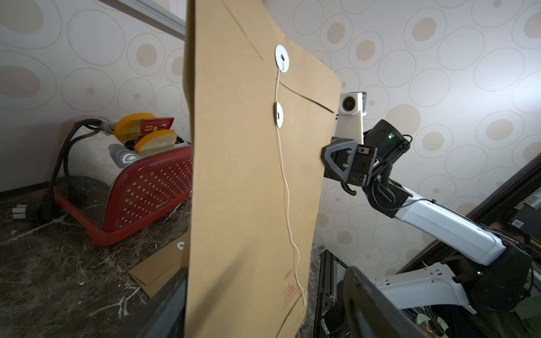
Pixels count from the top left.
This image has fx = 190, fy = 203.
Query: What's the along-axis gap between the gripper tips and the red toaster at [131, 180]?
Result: 0.252 m.
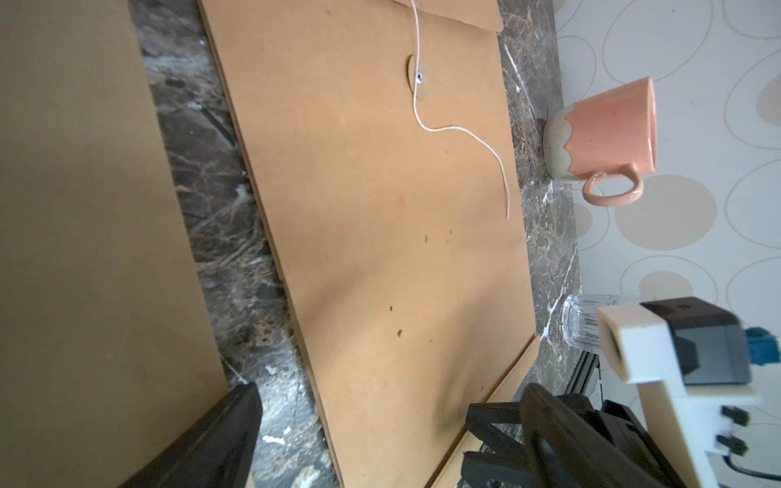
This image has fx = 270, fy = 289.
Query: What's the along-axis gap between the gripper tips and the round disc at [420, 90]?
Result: 0.136 m.
